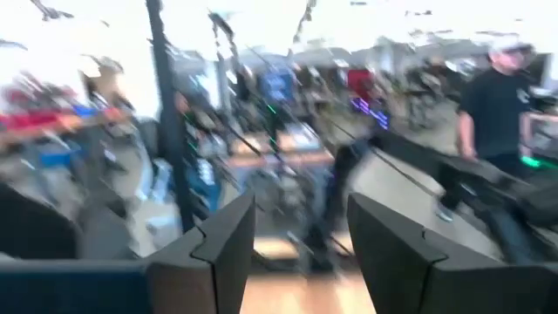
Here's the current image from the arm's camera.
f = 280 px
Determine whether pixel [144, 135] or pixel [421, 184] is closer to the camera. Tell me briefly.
Pixel [144, 135].
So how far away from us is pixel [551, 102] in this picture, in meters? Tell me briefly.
3.33 m from the camera.
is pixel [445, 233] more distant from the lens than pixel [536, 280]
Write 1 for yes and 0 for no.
1
